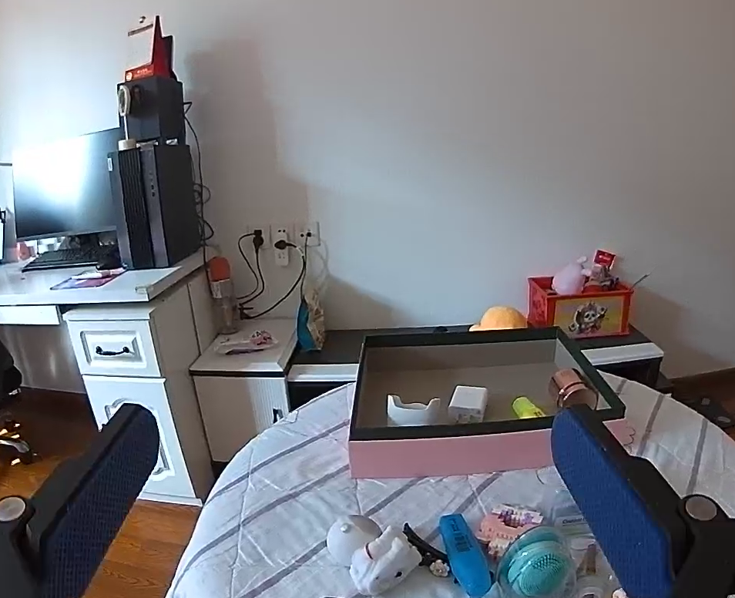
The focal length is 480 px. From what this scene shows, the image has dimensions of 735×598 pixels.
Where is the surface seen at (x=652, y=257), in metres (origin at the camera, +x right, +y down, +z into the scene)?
(1.112, -0.144, 1.610)

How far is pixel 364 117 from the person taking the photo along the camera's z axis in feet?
4.981

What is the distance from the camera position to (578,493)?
9.2cm

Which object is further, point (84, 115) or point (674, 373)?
point (674, 373)

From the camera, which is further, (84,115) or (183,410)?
(84,115)

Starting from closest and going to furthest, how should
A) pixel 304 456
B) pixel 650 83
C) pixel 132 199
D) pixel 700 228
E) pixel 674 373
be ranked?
pixel 304 456 → pixel 132 199 → pixel 650 83 → pixel 700 228 → pixel 674 373

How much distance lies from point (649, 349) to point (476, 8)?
1.294 metres

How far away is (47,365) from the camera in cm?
190.4

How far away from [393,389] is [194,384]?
3.152 feet

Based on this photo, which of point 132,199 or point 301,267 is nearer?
point 132,199

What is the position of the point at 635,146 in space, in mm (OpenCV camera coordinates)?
(1007, -549, 1500)

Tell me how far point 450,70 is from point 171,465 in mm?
1566

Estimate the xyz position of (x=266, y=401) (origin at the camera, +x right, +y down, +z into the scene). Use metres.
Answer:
(-0.299, 0.308, 1.382)

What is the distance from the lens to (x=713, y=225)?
155.8 cm

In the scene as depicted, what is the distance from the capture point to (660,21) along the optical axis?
1.355m

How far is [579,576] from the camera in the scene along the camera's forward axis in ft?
0.968

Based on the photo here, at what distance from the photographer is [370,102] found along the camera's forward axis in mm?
1505

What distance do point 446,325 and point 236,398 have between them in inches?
30.58

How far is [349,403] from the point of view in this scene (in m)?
0.599

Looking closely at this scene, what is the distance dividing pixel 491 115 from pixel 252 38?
0.881m

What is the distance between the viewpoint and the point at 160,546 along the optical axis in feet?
3.827

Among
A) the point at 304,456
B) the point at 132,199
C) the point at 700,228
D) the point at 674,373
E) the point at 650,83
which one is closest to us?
the point at 304,456

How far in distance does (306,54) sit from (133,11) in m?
0.740
